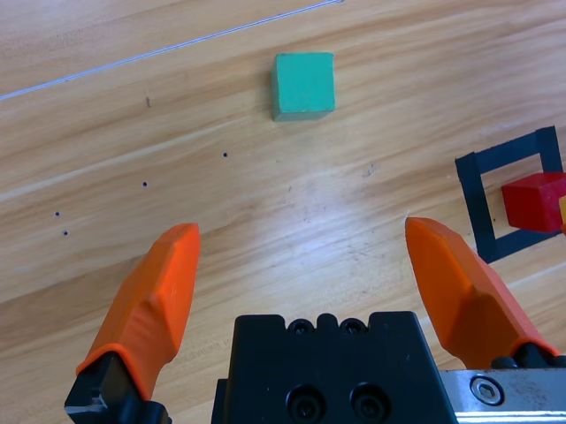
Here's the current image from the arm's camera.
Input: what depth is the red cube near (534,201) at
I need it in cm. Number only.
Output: 28.3
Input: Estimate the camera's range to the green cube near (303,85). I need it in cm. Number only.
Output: 24.0
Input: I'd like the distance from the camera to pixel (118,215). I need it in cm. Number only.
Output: 27.1
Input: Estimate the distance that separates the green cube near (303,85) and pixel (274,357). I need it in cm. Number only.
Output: 20.8
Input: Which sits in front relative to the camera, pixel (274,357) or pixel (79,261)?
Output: pixel (274,357)
